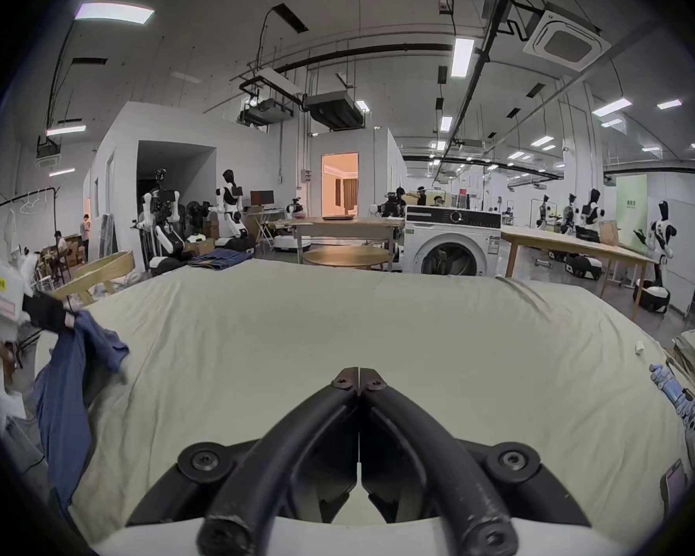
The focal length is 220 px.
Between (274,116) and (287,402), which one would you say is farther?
(274,116)

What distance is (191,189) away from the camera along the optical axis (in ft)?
14.192

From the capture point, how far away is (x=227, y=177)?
10.536 ft

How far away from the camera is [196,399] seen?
0.869 ft

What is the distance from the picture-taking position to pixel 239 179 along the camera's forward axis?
4709mm

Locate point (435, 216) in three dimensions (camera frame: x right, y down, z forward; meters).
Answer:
(0.499, -0.352, 1.174)

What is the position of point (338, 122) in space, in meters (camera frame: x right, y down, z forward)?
(-0.275, -4.147, 4.988)

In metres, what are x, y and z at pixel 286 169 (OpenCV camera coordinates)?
(-1.741, -3.057, 5.658)

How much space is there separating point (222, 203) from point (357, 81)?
5.910 meters

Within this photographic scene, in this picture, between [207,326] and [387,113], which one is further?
[387,113]

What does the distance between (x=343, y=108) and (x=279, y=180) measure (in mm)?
2660

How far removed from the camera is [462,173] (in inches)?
265.63

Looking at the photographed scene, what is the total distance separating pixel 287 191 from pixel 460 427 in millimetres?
6477

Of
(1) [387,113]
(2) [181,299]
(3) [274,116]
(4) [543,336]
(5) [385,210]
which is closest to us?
(4) [543,336]

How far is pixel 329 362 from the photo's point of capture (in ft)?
1.244

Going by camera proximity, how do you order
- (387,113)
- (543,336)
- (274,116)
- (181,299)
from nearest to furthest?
(543,336)
(181,299)
(274,116)
(387,113)

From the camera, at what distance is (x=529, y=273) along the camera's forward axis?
2766mm

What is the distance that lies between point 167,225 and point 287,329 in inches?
119.69

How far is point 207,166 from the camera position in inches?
159.66

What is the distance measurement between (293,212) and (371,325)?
3.585 meters

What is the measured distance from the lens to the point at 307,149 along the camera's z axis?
229.90 inches

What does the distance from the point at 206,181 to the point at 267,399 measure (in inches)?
218.64

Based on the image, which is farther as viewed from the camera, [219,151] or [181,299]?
[219,151]
